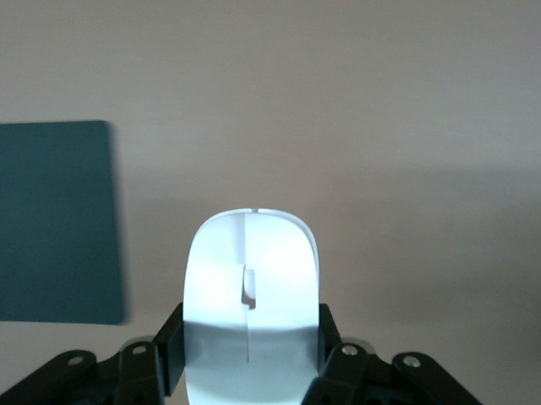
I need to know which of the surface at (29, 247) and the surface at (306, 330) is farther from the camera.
surface at (29, 247)
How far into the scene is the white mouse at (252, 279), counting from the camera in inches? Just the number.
5.1
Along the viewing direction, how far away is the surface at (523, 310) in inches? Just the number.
11.6
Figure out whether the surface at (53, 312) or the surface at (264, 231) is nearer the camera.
surface at (264, 231)
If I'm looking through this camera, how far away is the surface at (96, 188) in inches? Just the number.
12.3
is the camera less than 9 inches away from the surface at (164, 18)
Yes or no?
No.
